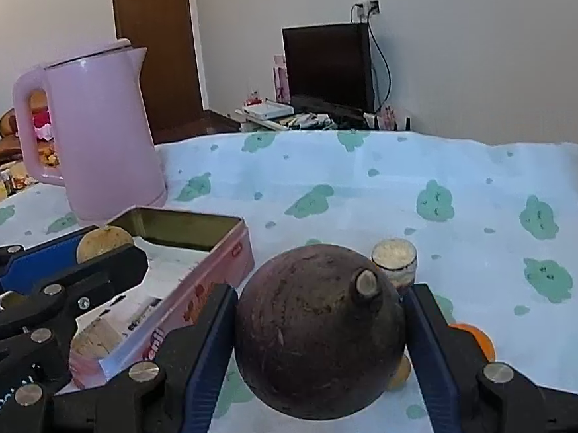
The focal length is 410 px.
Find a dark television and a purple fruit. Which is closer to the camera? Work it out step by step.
Dark television: pixel (329, 59), depth ~ 205.4 cm
Purple fruit: pixel (318, 318), depth ~ 9.2 cm
Compare the depths: 9.2 < 205.4
Answer: purple fruit
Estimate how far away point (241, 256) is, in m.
0.351
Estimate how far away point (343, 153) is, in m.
0.519
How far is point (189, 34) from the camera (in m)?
4.162
